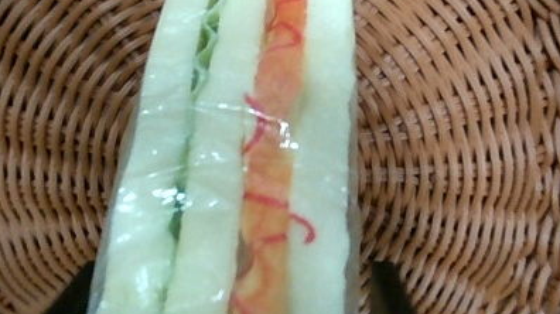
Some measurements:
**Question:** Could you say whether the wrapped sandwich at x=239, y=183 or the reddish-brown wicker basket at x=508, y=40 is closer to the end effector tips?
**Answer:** the wrapped sandwich

